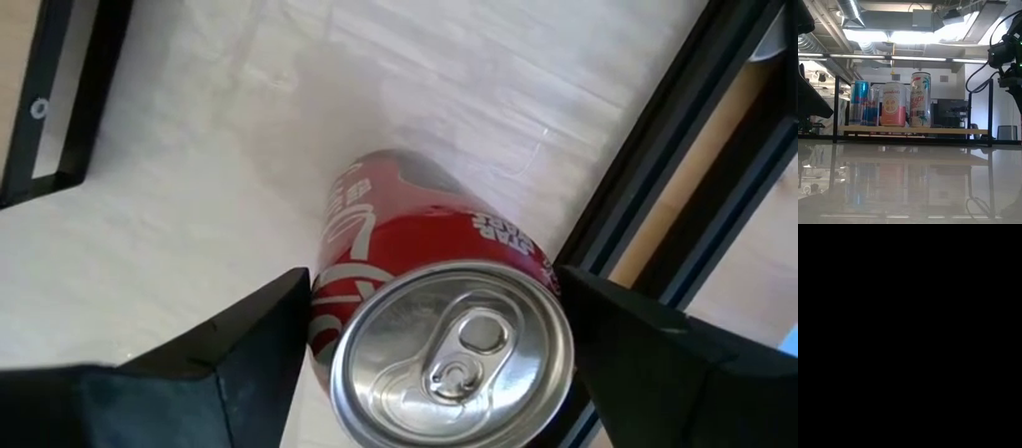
Work out how far the spot at (546, 95) is from the camera's viewpoint. A rough figure will do. Say it as you would aloud.
Answer: eighteen centimetres
Estimate the camera's range to the upright red can at (431, 298). A rough figure will do. Say it as you would aloud.
Answer: nine centimetres
What distance separates the spot at (702, 394) from the camera? A rough figure will do. Say it as you would aloud.
Answer: six centimetres
The spot at (547, 134) is how far from the camera? A rough figure will do. Say it as you would aloud.
Answer: nineteen centimetres
Looking at this photo, what's the depth of the spot at (64, 417)? A rough figure will do. Say it as you would aloud.
Answer: four centimetres
